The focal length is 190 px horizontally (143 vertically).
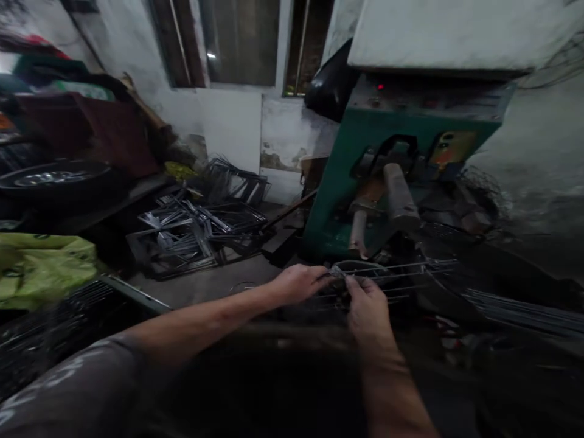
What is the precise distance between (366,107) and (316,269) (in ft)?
1.824

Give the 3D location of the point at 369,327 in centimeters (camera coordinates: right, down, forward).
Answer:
(10.6, 19.9, 26.9)

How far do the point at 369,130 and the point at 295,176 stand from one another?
3.212ft

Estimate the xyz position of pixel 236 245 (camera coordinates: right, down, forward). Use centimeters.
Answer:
(-36.0, 22.9, 120.5)

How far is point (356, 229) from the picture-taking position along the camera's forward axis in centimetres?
59.5

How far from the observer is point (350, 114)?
522 millimetres

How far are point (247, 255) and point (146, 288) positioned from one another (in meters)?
0.541

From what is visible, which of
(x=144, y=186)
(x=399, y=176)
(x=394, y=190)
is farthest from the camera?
(x=144, y=186)

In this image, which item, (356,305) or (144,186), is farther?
(144,186)

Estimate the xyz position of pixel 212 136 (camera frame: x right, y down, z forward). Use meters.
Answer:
(-0.555, -0.776, 1.298)

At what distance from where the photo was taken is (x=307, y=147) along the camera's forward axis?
1248mm

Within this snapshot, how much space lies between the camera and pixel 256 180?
139.6 centimetres

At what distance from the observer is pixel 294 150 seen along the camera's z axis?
4.253 feet

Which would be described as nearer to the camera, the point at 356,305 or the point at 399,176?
the point at 356,305

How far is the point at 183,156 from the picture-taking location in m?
1.490

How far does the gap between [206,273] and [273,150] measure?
113.4 cm

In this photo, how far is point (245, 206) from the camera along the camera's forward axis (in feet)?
4.618

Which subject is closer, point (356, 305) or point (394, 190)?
point (356, 305)

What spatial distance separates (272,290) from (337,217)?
564 mm

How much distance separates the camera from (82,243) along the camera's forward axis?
741 mm

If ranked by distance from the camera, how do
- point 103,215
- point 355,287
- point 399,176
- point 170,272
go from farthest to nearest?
point 170,272 → point 103,215 → point 399,176 → point 355,287

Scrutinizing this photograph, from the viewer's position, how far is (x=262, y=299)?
289 millimetres

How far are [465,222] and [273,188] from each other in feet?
4.132
